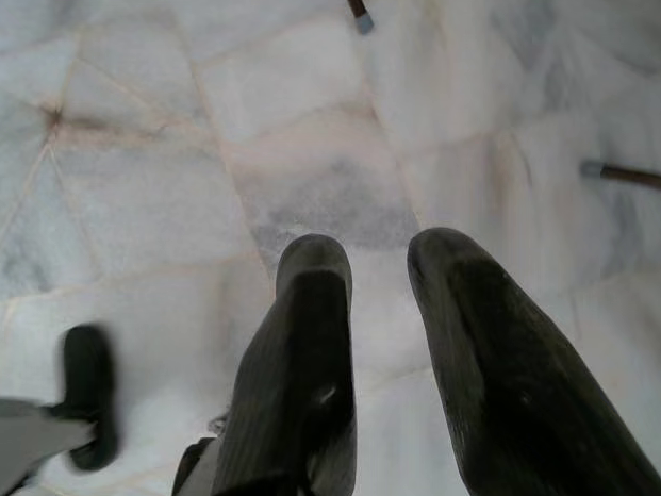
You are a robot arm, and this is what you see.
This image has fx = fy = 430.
- Is point column 467, row 156 at less than 47 cm from the camera?
- nope
- depth from camera for point column 141, row 337
Tell me briefly.
- Maybe 63 cm.
- Estimate the distance between the camera and point column 194, row 414. Tell me briefly.
- 63 cm or so.
- From this vantage point, how far off is point column 115, row 319? Answer in a sentence.
- The camera is 63 cm from point column 115, row 319.
- Please tell me the depth of point column 4, row 333 as seen from the camera. Answer in a sentence.
- I'd estimate 61 cm.
- What's the camera depth reading for point column 250, row 287? Tell me briefly.
- Somewhere near 66 cm.
- depth from camera for point column 225, row 66
Tell me briefly.
- 68 cm from the camera.
